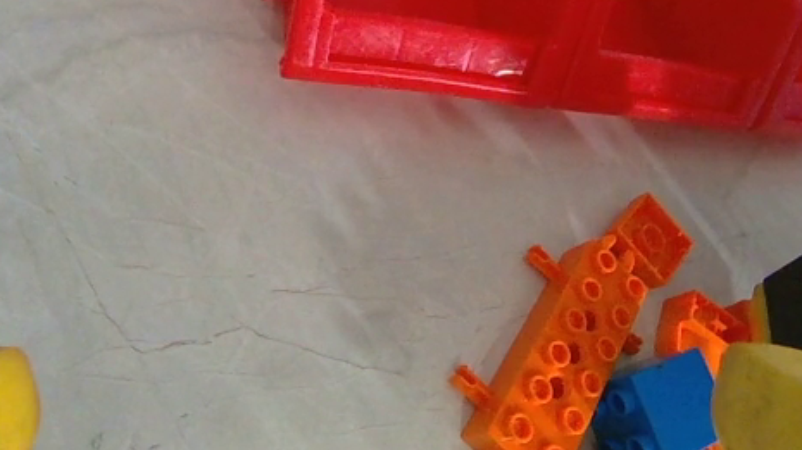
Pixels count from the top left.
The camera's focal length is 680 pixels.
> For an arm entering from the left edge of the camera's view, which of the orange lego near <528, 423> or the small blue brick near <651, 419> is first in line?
the orange lego
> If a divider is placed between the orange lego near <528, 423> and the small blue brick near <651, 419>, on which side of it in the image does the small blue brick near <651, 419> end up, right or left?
right
